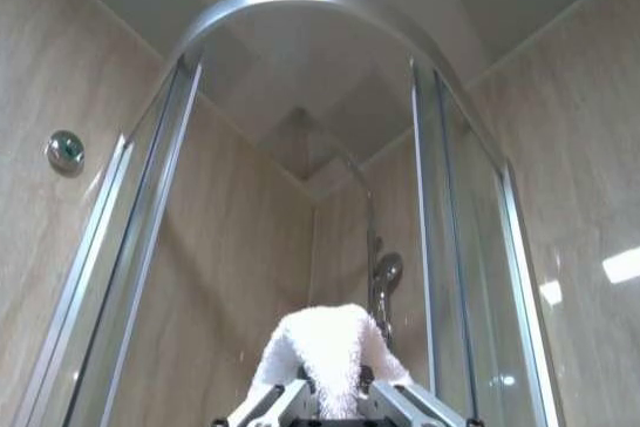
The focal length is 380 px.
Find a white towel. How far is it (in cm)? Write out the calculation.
Position in the image: (325, 339)
Edge pixels: (320, 408), (362, 307)
Size in pixels = sqrt((362 - 320)^2 + (408 - 307)^2) = 109 px
Actual size: about 5.8 cm
Depth = focal length * actual size / size in pixels = 380 * 5.8 / 109 = 20.2 cm
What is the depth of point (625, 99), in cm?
88.4
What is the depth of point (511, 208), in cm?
100.2
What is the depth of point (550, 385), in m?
0.816
